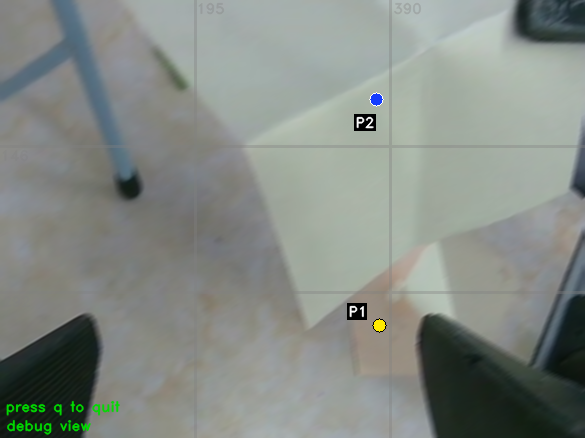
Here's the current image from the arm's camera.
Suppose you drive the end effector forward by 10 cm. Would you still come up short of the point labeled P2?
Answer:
No.
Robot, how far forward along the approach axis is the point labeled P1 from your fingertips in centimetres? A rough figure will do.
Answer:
20 cm.
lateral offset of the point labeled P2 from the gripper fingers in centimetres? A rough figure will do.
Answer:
Right 4 cm.
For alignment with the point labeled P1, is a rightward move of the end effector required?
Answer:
Yes.
